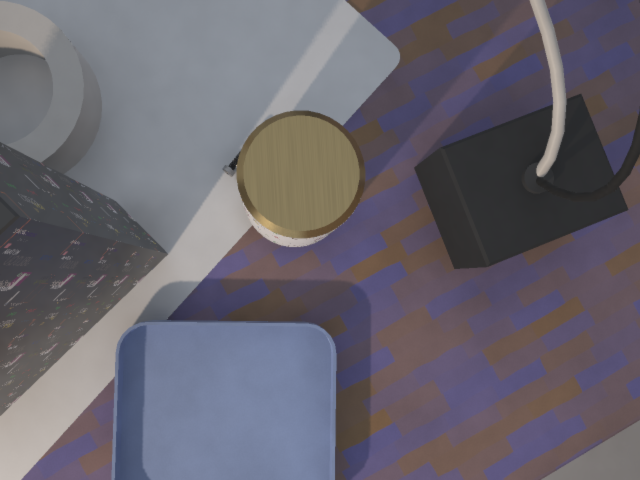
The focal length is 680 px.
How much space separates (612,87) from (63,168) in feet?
1.346

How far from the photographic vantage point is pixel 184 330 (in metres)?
0.479

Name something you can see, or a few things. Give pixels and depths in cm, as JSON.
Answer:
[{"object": "can", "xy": [300, 177], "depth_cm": 38.4}]

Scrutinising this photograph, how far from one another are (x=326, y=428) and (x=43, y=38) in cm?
32.5

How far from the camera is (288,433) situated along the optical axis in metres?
0.480

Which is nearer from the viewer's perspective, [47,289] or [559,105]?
[47,289]

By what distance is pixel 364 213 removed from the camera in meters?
0.498

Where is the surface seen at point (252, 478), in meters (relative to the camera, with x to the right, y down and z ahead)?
(-0.047, 0.168, 0.477)

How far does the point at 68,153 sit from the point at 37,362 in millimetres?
139

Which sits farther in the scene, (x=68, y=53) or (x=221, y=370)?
(x=221, y=370)

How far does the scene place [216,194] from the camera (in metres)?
0.489

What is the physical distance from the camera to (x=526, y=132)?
42.8 centimetres

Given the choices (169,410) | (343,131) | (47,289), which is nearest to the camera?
(47,289)

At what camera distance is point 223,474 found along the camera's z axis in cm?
47.5

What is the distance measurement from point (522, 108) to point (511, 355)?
7.29 inches

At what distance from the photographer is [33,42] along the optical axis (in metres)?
0.438

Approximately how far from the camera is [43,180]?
0.286 metres

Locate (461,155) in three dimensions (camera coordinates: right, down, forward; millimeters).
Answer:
(89, -53, 424)
